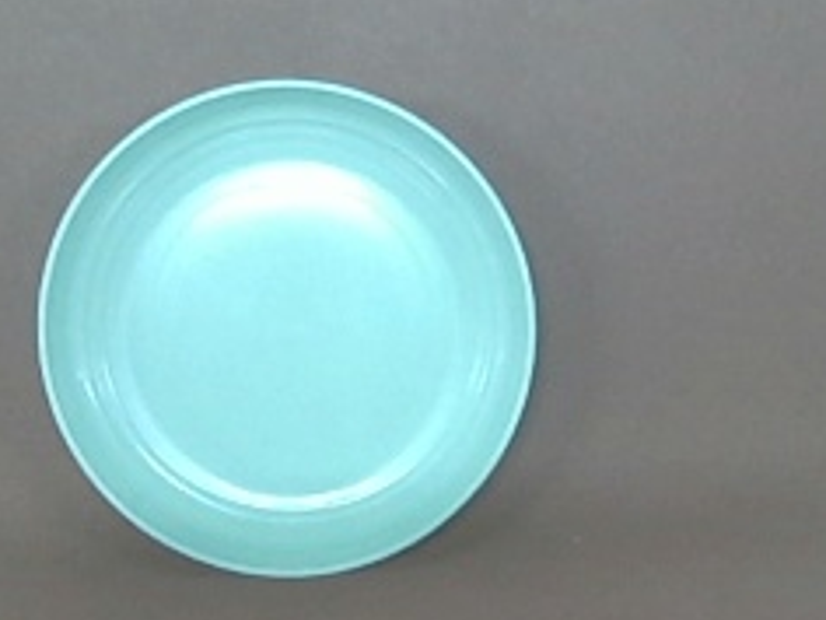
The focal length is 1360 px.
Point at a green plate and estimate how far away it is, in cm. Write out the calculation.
Location: (288, 324)
Edge pixels: (36, 329), (537, 329)
Span in the image = 537 - 36 = 501 px
Actual span ≈ 19.8 cm
Distance = focal length · actual span / span in the image = 1360 · 19.8 / 501 = 53.7 cm
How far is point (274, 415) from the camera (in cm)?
55.8
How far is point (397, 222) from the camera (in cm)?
55.1
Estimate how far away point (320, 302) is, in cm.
55.5
